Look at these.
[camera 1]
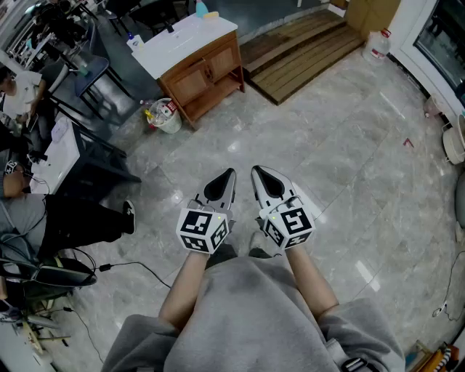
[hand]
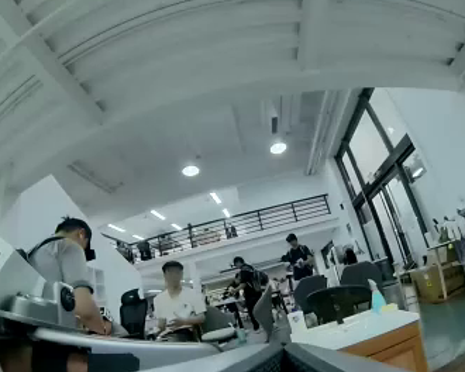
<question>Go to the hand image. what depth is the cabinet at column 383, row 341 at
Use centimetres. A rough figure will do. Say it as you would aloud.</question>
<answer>fifty-eight centimetres</answer>
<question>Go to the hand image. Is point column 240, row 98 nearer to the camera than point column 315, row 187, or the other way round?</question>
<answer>point column 240, row 98</answer>
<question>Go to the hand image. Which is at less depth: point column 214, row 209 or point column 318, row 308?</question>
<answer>point column 318, row 308</answer>
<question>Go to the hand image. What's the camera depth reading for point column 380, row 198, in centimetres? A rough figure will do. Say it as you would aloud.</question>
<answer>four hundred thirty-three centimetres</answer>
